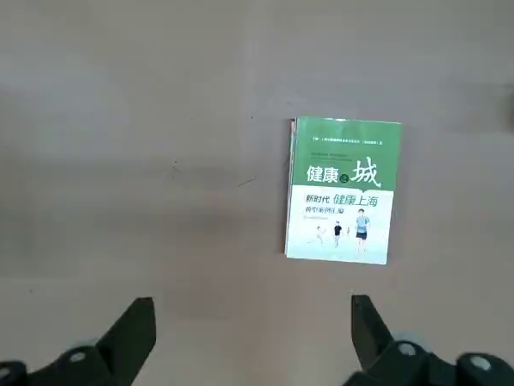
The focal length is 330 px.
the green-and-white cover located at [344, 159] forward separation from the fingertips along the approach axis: 40.3 cm
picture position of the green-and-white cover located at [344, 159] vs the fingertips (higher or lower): higher
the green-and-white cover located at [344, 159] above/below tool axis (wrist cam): 4.3 cm up
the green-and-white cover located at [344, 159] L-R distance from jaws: 12.4 cm right
